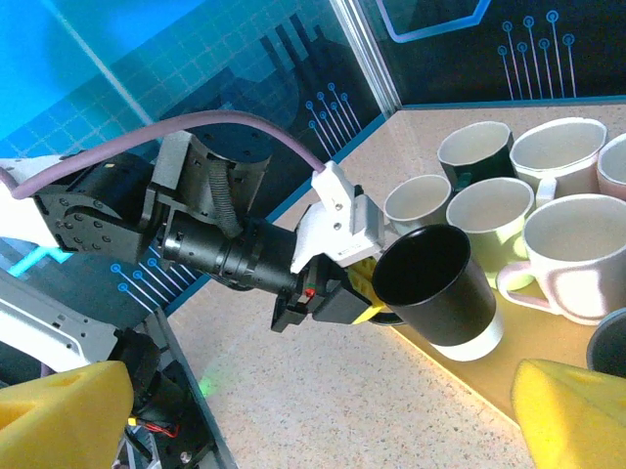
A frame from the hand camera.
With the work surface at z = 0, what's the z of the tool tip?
I'd estimate 28.8 centimetres.
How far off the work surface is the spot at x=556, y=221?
It's 9.3 centimetres up.
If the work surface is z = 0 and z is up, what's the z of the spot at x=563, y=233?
Its height is 8.6 centimetres.
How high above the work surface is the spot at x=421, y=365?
Its height is 0.0 centimetres.
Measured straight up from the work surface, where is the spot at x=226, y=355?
It's 0.0 centimetres up.
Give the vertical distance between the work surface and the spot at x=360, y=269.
It's 14.6 centimetres up.
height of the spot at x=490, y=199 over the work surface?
It's 9.6 centimetres up.
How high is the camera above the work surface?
It's 36.1 centimetres up.
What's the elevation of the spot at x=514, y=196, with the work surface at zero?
It's 9.9 centimetres up.
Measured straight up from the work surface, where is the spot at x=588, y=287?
It's 7.5 centimetres up.
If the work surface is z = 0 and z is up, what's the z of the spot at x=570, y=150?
Its height is 10.2 centimetres.
